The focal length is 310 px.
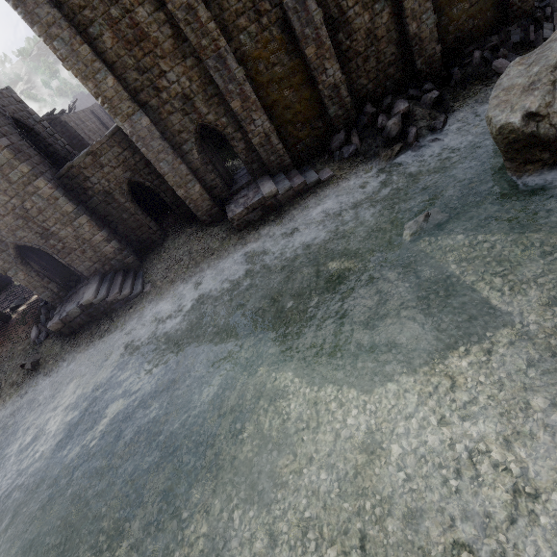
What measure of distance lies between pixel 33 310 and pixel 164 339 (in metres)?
13.1

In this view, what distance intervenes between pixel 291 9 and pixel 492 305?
1457cm

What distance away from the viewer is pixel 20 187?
1506cm

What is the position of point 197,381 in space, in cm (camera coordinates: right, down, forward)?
(-322, 408, 1225)

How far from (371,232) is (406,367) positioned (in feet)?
20.3

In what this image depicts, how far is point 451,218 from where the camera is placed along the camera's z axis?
11664mm

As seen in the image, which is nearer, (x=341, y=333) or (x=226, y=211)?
(x=341, y=333)

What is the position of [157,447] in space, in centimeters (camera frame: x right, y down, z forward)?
(-436, 607, 1108)

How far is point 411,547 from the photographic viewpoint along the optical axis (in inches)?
251

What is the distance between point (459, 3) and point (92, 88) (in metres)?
18.0

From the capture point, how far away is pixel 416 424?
7769mm

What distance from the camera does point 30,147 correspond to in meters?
15.7

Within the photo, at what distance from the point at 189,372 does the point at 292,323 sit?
4859mm

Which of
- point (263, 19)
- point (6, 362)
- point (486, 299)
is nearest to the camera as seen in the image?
point (486, 299)

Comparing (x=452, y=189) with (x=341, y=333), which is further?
(x=452, y=189)

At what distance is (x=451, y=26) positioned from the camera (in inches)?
614

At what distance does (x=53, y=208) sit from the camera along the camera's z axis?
52.4 feet

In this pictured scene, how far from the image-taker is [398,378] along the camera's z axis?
877 cm

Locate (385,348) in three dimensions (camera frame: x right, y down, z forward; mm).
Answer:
(3273, 2148, 9553)

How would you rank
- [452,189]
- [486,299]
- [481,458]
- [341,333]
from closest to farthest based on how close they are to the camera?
1. [481,458]
2. [486,299]
3. [341,333]
4. [452,189]

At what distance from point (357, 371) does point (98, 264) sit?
53.6 feet

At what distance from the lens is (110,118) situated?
125 feet

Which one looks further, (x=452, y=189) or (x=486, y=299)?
(x=452, y=189)
